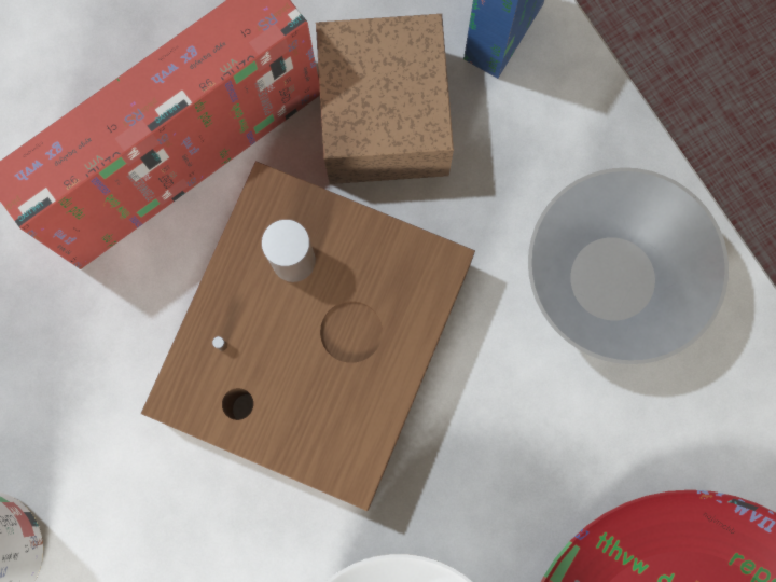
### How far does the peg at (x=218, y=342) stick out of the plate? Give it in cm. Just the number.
1.6

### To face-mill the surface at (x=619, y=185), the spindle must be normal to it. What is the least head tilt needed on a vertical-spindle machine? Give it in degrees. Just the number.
58

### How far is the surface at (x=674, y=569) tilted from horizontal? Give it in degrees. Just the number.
0

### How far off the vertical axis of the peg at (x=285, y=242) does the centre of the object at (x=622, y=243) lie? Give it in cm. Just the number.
19.7

